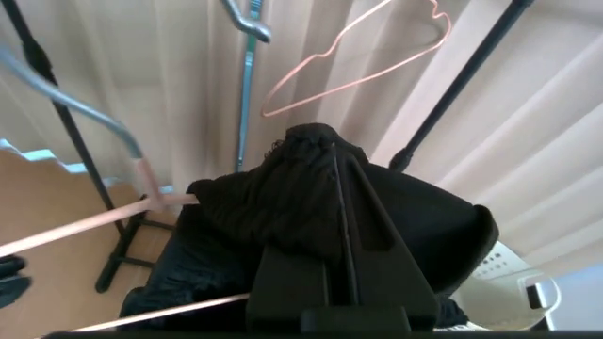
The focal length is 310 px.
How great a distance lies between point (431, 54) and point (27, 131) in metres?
1.421

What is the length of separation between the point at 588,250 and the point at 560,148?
56.8 centimetres

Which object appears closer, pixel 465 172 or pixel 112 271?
pixel 465 172

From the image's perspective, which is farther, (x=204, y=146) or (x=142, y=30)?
(x=204, y=146)

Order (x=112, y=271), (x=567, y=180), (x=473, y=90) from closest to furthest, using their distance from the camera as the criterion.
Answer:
(x=473, y=90), (x=567, y=180), (x=112, y=271)

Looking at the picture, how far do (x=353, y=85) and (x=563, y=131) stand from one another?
548mm

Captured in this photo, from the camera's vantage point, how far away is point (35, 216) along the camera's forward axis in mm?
1146

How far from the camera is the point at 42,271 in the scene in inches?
41.07

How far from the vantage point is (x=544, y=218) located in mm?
1017

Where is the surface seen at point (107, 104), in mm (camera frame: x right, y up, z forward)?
(-589, 200, 923)

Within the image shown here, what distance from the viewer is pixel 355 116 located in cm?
83.0

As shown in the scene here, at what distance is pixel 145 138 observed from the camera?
1.034 meters

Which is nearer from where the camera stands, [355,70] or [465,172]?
[355,70]

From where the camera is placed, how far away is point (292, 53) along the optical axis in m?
0.689

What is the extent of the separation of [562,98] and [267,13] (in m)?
0.695

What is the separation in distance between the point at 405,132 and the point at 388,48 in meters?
0.221

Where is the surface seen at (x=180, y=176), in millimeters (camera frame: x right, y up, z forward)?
(-439, -25, 1122)

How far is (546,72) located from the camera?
635mm

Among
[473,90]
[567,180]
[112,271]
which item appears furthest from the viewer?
[112,271]

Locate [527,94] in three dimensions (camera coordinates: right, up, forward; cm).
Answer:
(52.3, 17.2, 68.0)

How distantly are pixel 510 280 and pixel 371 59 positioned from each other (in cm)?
106.2

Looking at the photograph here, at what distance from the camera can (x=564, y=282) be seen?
3.948ft

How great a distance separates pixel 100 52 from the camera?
773 millimetres
